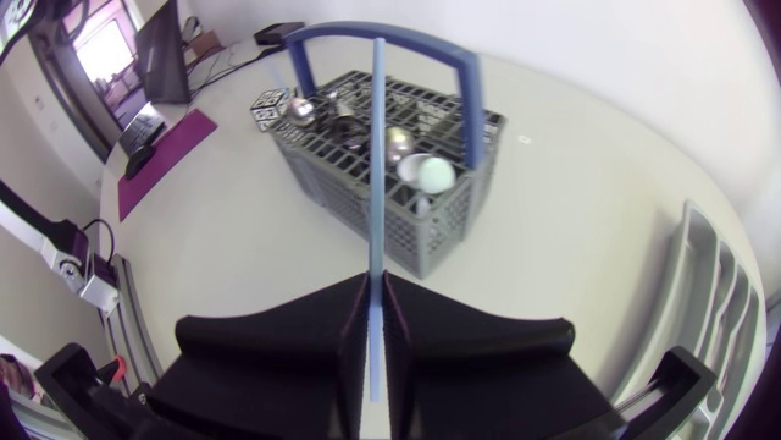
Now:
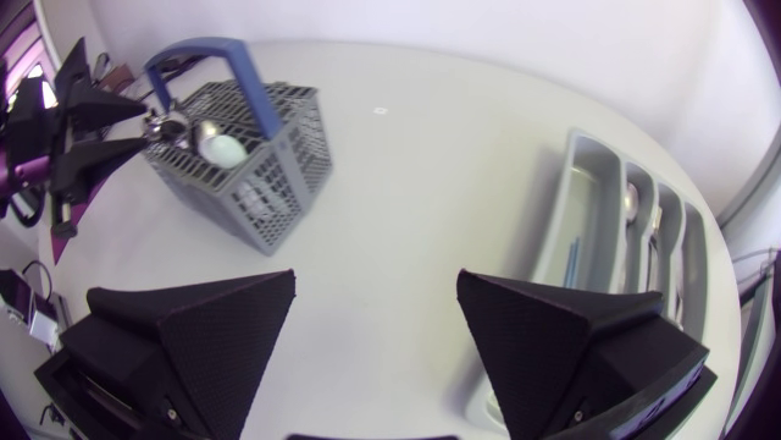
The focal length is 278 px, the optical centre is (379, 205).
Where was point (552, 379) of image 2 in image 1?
on the gripper
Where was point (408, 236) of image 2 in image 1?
[555, 282]
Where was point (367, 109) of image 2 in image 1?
[514, 136]
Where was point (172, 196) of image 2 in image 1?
[289, 183]
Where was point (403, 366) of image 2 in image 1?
hidden
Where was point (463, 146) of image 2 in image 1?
[601, 197]
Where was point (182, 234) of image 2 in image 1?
[303, 231]
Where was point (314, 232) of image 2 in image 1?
[468, 263]
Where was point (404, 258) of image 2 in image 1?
[550, 304]
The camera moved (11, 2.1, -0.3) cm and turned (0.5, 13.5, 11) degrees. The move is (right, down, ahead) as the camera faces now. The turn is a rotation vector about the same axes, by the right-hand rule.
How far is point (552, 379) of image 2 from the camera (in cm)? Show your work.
Same point in image 1: it moves with the camera, so can't triangulate
Depth ≈ 4.8 cm
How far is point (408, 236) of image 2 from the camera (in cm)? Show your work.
Same point in image 1: (555, 282)
Lens distortion: too large to triangulate
Depth ≈ 29.0 cm
